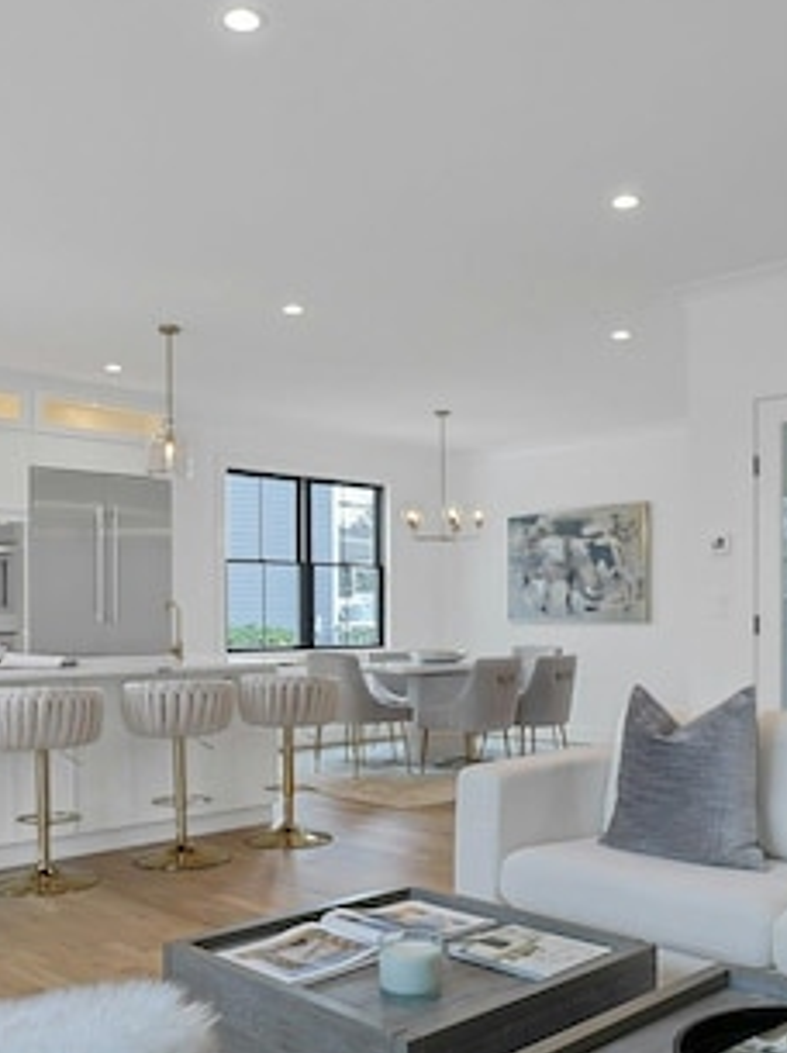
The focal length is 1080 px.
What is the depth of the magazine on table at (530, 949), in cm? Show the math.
Opposite edges: (448, 945), (611, 950)
Real span ≈ 33.8 cm
Span in pixels = √((611 − 448)² + (950 − 945)²) = 163 px
Depth = focal length × real span ÷ span in pixels = 1080 × 33.8 ÷ 163 = 224.0 cm
